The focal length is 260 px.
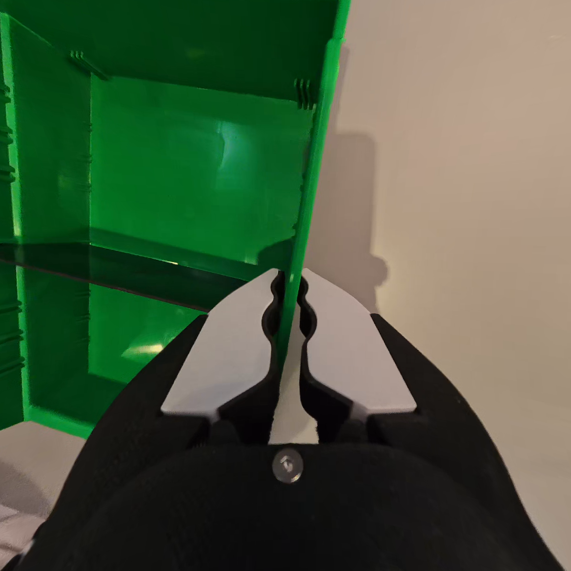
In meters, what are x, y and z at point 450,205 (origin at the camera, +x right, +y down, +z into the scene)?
(0.112, -0.054, 0.171)

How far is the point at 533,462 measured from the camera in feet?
0.632

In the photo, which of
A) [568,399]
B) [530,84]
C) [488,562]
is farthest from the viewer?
[568,399]

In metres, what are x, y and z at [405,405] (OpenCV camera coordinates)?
(0.030, 0.030, 0.064)

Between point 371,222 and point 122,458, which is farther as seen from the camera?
point 371,222

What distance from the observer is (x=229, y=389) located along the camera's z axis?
6.9cm

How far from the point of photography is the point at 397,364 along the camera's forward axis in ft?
0.246

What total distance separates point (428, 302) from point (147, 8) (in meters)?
0.233

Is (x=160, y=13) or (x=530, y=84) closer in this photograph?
(x=160, y=13)

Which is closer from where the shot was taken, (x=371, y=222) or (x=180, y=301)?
(x=180, y=301)

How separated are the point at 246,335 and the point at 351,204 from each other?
0.137 metres

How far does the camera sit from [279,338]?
120 millimetres

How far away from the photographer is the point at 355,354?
7.9cm

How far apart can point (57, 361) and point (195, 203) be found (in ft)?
0.580

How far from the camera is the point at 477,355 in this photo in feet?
0.611

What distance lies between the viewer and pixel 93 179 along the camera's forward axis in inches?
8.11

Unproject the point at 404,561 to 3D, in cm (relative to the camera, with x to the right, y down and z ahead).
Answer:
(1.8, 4.2, 3.9)

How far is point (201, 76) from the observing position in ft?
0.545

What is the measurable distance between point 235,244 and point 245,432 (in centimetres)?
14.4

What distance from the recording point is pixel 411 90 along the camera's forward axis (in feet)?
0.534

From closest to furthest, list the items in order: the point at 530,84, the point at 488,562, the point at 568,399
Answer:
the point at 488,562, the point at 530,84, the point at 568,399

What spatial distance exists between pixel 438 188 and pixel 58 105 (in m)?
0.262

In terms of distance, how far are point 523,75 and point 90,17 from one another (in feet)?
0.804
